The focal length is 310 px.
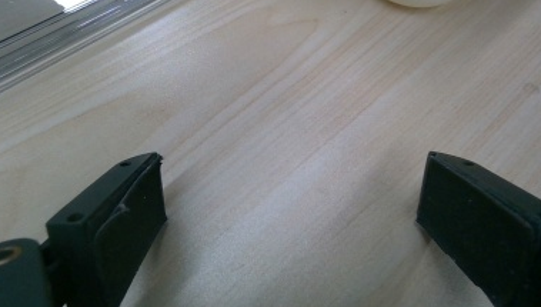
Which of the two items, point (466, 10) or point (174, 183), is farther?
point (466, 10)

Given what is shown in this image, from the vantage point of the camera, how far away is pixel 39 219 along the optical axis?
3.86 inches

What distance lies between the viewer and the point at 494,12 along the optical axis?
0.497ft

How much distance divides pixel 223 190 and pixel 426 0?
0.126 metres

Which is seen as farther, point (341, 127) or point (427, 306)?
point (341, 127)

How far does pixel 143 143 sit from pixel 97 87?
34mm

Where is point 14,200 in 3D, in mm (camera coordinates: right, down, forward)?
(-85, 16, 100)

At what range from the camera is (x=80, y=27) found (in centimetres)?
13.7

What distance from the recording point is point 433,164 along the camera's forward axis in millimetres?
79

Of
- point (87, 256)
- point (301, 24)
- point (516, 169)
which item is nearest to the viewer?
point (87, 256)

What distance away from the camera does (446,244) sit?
0.077 m

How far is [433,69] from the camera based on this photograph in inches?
5.23

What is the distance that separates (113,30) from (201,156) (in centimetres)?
7.8

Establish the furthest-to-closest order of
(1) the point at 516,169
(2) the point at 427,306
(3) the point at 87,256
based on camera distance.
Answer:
(1) the point at 516,169, (2) the point at 427,306, (3) the point at 87,256

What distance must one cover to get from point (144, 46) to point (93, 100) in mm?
33

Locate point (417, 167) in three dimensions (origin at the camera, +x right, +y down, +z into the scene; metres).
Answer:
(0.052, 0.005, 0.111)

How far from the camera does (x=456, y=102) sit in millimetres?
125

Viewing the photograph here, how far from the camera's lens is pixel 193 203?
102mm

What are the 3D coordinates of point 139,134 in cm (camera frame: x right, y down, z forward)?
(-4.9, -0.7, 11.3)

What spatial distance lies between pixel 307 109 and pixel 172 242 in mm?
68

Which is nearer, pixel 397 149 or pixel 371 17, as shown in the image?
pixel 397 149

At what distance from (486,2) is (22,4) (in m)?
0.226

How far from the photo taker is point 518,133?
4.69 inches
